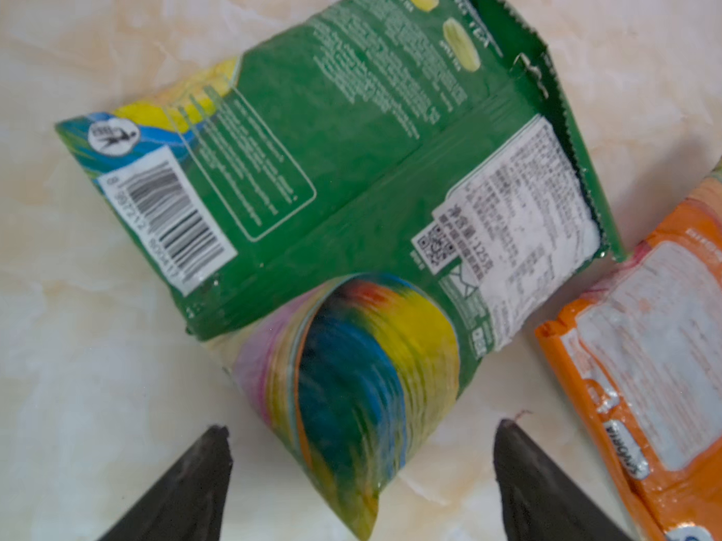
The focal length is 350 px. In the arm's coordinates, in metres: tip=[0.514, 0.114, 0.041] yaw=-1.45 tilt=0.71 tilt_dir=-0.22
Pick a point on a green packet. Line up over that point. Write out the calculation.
Green packet: pixel (354, 195)
Spot straight below the gripper: (363, 445)
Offset right in the picture ≈ -0.006 m
Offset up in the picture ≈ 0.063 m
Picture right, in the arm's axes = (cos(yaw), sin(yaw)) = (cos(-1.45), sin(-1.45)) = (0.121, -0.993)
Picture up, in the arm's axes = (-sin(yaw), cos(yaw)) = (0.993, 0.121)
Move = offset right × picture right + offset up × picture up = -0.006 × (0.121, -0.993) + 0.063 × (0.993, 0.121) = (0.062, 0.014) m
New position = tip + move = (0.514, 0.114) + (0.062, 0.014) = (0.576, 0.128) m
Length of the move = √(0.062² + 0.014²) = 0.064 m
Lined up to begin with (within 0.02 m)? 0.064 ≥ 0.02, so no
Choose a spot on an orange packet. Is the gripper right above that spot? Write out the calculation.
Orange packet: pixel (696, 355)
Spot straight below the gripper: (363, 445)
Offset right in the picture ≈ 0.124 m
Offset up in the picture ≈ 0.021 m
Picture right, in the arm's axes = (cos(yaw), sin(yaw)) = (cos(-1.45), sin(-1.45)) = (0.121, -0.993)
Picture up, in the arm's axes = (-sin(yaw), cos(yaw)) = (0.993, 0.121)
Move = offset right × picture right + offset up × picture up = 0.124 × (0.121, -0.993) + 0.021 × (0.993, 0.121) = (0.036, -0.121) m
New position = tip + move = (0.514, 0.114) + (0.036, -0.121) = (0.550, -0.007) m
Length of the move = √(0.036² + (-0.121)²) = 0.126 m
Lined up (within 0.02 m)? 0.126 ≥ 0.02, so no
